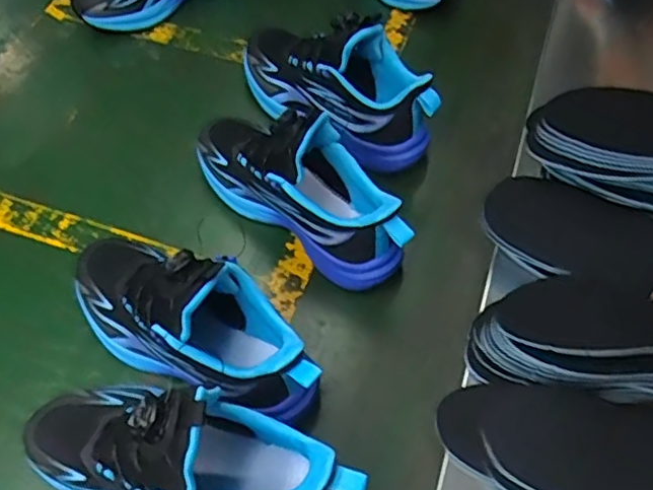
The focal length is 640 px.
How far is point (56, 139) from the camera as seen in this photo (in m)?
0.687

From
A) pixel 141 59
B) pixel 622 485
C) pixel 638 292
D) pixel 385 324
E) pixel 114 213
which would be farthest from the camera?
pixel 141 59

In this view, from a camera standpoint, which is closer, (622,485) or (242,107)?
(622,485)

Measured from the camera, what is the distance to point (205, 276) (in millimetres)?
438

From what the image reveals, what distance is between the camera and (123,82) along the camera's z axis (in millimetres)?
726

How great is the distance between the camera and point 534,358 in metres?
0.475

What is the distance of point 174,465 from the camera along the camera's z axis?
377mm

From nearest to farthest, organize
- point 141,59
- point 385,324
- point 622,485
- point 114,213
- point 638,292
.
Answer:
point 622,485, point 638,292, point 385,324, point 114,213, point 141,59

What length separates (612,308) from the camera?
49.9 cm

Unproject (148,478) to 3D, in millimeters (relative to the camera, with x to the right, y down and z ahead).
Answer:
(-113, 148, 404)

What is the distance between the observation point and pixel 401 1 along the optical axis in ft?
2.595

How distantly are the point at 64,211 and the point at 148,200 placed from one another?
0.274ft

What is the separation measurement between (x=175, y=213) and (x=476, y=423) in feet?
1.149

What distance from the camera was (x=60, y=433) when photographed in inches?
18.32

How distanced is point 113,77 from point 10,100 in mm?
116

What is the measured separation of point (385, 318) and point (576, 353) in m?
0.178

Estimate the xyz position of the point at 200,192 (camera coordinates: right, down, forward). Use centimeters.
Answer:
(-12.9, -5.4, 64.8)

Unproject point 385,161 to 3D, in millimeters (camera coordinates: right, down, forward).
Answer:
(61, -85, 652)

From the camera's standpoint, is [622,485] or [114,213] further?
[114,213]

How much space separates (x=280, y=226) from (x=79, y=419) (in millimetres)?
252

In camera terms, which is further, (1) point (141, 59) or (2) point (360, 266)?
(1) point (141, 59)

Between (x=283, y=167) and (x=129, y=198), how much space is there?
0.203 meters

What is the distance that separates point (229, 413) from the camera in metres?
0.434
